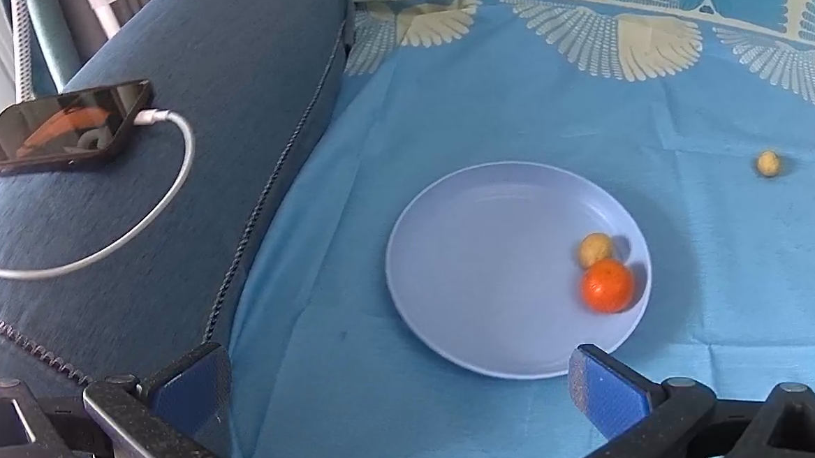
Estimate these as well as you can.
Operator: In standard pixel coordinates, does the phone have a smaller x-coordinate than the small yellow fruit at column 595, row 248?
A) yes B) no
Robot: A
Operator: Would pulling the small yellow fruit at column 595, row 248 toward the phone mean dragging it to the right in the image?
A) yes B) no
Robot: B
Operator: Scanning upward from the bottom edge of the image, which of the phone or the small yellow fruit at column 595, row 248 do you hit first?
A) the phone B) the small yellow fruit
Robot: B
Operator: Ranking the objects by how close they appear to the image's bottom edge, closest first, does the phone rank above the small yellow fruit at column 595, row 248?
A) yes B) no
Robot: B
